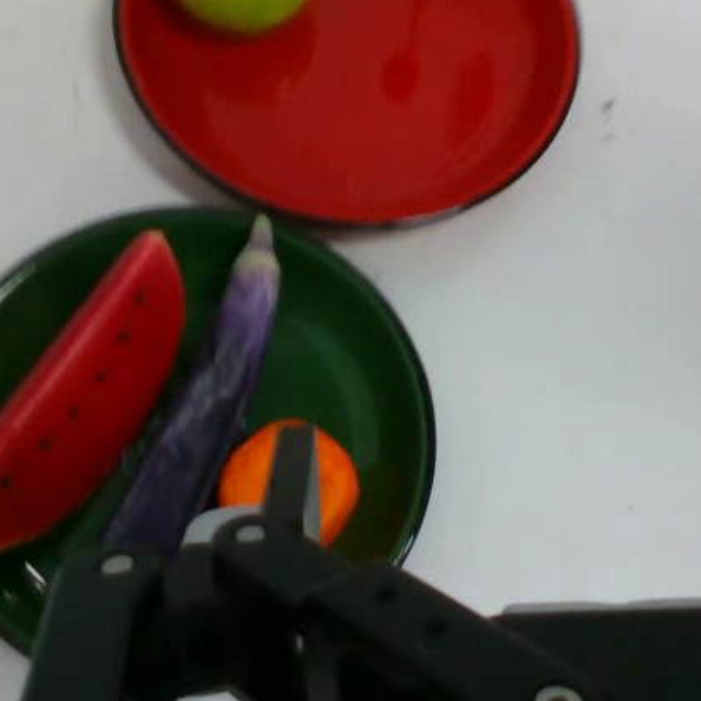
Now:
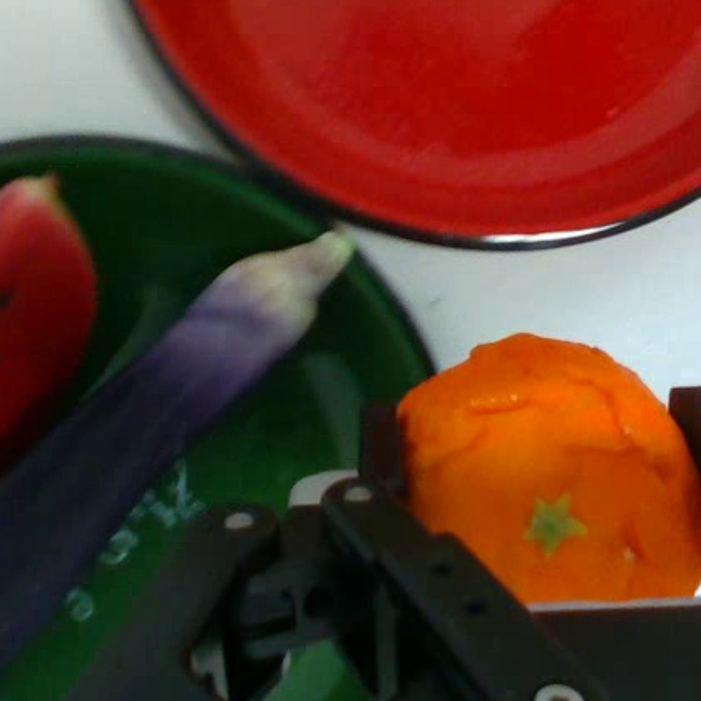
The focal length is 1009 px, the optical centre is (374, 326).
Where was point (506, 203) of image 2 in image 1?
[403, 206]
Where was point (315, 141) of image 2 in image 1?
[278, 190]
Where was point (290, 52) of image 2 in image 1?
[250, 144]
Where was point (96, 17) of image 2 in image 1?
[123, 143]
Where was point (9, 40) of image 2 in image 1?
[70, 166]
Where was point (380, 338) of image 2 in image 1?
[344, 292]
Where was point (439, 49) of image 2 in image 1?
[341, 128]
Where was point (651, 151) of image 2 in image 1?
[484, 163]
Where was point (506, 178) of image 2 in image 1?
[400, 195]
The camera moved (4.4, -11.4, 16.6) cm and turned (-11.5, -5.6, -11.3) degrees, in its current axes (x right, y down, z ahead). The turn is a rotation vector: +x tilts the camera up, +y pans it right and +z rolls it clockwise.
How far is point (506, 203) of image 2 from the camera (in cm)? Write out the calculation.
Same point in image 1: (403, 206)
Lens distortion: small
Without the rotation = (403, 206) rotated by (11.5, 5.6, 11.3) degrees = (551, 10)
Parallax in y = 10 - 203 = -193 px
Pixels from centre = 10 - 326 = -316 px
Depth = (focal length * move down - pixels from centre * move ahead) / parallax = (1009 * (-11.4) - (-316) * 16.6) / (-193) = (-11502.6 - (-5245.6)) / (-193) = -6257 / (-193) = 32.4 cm
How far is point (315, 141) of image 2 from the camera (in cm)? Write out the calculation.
Same point in image 1: (278, 190)
Lens distortion: small
Without the rotation = (278, 190) rotated by (11.5, 5.6, 11.3) degrees = (425, -30)
Parallax in y = -30 - 141 = -171 px
Pixels from centre = -30 - 326 = -356 px
Depth = (focal length * move down - pixels from centre * move ahead) / parallax = (1009 * (-11.4) - (-356) * 16.6) / (-171) = (-11502.6 - (-5909.6)) / (-171) = -5593 / (-171) = 32.7 cm
